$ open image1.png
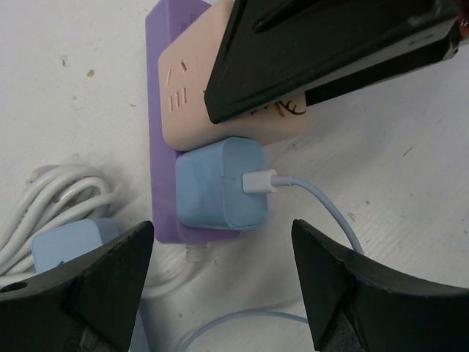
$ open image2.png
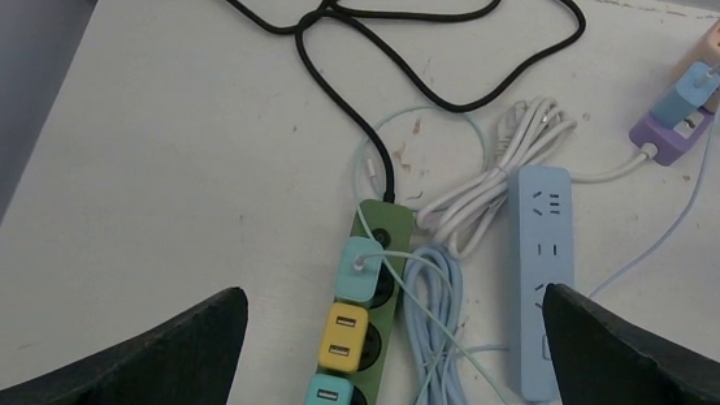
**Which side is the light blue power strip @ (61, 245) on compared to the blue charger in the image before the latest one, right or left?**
left

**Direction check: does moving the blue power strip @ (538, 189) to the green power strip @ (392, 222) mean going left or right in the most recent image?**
left

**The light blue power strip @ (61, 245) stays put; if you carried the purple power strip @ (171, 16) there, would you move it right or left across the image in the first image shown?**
left

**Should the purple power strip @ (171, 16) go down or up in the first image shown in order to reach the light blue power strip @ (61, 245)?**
down

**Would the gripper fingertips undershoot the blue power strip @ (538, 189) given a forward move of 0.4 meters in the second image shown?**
no

